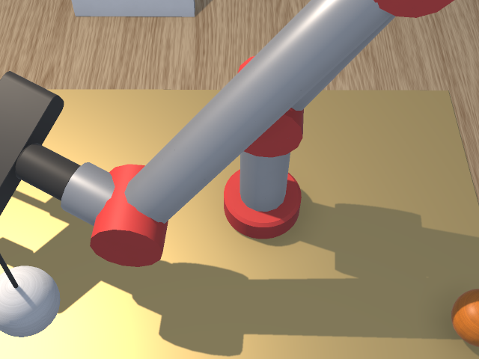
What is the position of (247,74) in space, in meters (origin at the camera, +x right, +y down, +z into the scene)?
(0.007, -0.094, 0.586)

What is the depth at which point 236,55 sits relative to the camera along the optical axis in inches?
76.72

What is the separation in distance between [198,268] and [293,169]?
7.69 inches

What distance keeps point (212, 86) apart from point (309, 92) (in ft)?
4.128

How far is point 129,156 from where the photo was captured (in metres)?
0.902

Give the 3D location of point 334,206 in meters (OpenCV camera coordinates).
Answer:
(0.124, 0.036, 0.856)

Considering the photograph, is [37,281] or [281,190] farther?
[281,190]

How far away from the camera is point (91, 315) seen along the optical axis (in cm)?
76.3

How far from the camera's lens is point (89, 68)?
1911mm

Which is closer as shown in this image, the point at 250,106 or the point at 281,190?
the point at 250,106

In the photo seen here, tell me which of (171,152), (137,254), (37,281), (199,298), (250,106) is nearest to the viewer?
(37,281)

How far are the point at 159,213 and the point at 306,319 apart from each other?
230 mm

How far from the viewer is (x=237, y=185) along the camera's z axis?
0.831 meters

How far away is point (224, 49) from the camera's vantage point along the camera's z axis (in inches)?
77.29

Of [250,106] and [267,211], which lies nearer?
[250,106]

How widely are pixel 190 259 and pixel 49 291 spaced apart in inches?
11.83

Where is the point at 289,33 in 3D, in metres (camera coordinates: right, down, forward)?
(0.043, -0.125, 0.563)

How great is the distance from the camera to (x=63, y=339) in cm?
74.6

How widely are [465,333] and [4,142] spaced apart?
536 mm

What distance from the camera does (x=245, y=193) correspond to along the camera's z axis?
797 mm

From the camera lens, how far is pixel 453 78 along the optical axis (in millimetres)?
1902

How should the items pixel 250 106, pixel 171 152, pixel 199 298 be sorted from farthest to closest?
pixel 199 298
pixel 171 152
pixel 250 106

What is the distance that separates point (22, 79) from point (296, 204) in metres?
0.350
